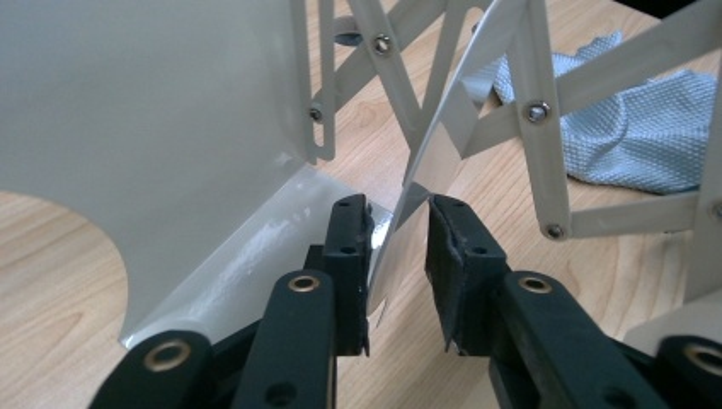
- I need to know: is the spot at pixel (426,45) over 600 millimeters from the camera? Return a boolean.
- false
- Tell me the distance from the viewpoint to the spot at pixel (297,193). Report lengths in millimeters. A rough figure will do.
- approx. 224 millimeters
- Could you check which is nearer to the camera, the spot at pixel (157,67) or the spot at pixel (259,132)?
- the spot at pixel (157,67)
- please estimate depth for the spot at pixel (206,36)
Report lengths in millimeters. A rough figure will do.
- approx. 135 millimeters
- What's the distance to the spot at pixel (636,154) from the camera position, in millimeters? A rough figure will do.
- approx. 253 millimeters
